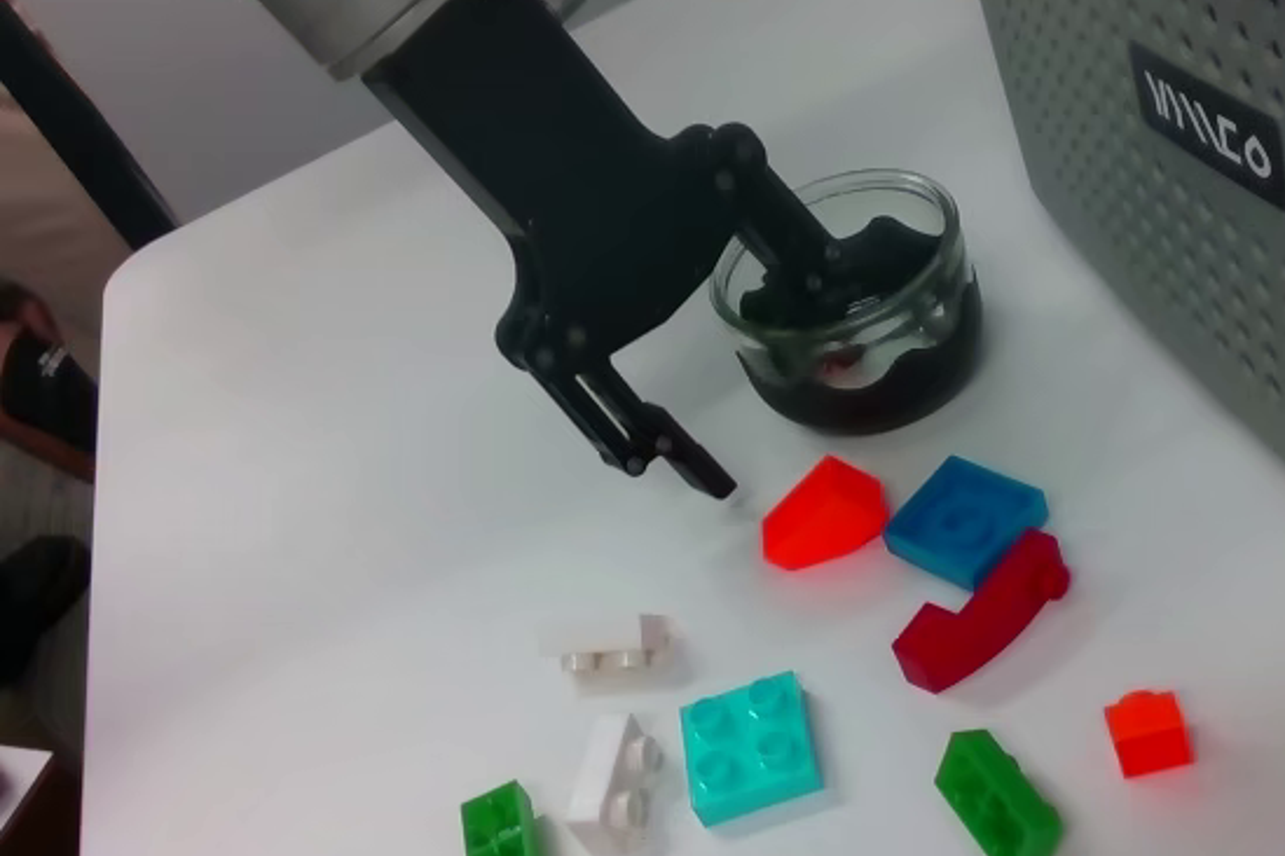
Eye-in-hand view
What's the biggest dimension of the white block at [612, 796]? A rough figure will do.
Around 3 cm
What gripper opening do I need for the blue block at [960, 522]? A rough figure will do.
Around 3 cm
Given the bright red block at [1148, 726] and the blue block at [960, 522], return the one farther from the camera.
The blue block
